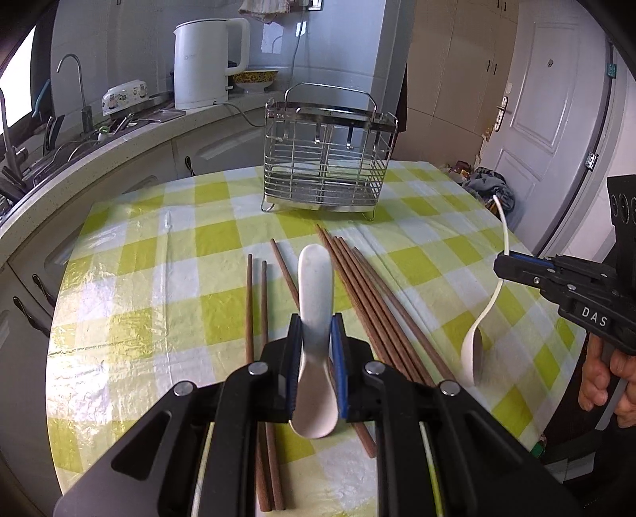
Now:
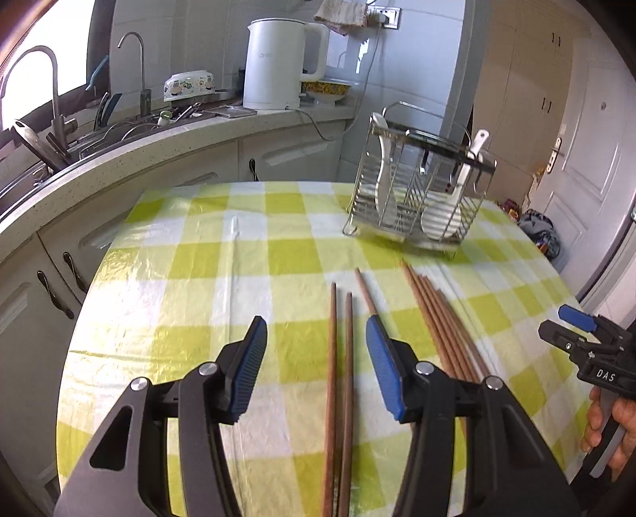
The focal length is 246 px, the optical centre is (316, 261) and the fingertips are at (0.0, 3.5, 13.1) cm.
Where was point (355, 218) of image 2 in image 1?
[269, 196]
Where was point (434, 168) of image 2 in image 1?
[329, 137]
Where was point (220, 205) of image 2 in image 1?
[156, 204]
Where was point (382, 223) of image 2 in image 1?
[294, 195]
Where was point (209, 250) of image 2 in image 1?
[148, 245]
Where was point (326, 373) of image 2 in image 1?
[244, 332]
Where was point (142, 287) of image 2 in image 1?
[98, 287]
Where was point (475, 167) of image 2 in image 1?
[372, 129]
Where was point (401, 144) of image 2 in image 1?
[294, 121]
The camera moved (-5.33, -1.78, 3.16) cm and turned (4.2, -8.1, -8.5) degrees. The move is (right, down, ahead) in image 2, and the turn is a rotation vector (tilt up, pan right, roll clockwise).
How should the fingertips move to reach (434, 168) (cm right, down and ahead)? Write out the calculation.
In image 1: (329, 137)
Lens distortion: too large to triangulate
Depth: about 21.6 cm
Right of the camera: about 12.0 cm
Down from the camera: about -9.5 cm
Offset = (right, down, depth) - fingertips = (12.0, -9.5, 21.6) - (0.0, 3.5, 13.1) = (12.0, -13.0, 8.5) cm
Between the fingers? no
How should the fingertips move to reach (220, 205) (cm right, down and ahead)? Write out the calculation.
In image 1: (156, 204)
Lens distortion: too large to triangulate
Depth: about 33.0 cm
Right of the camera: about -13.9 cm
Down from the camera: about -8.1 cm
Offset = (right, down, depth) - fingertips = (-13.9, -8.1, 33.0) - (0.0, 3.5, 13.1) = (-13.9, -11.6, 19.9) cm
Between the fingers? no
